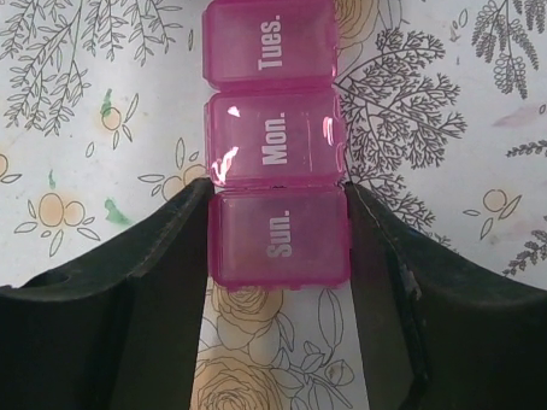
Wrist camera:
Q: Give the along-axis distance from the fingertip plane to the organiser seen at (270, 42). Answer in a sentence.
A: Depth-wise, along the approach, the organiser seen at (270, 42) lies in front of the fingers by 1 in.
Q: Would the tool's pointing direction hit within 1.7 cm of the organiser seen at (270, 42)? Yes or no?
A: no
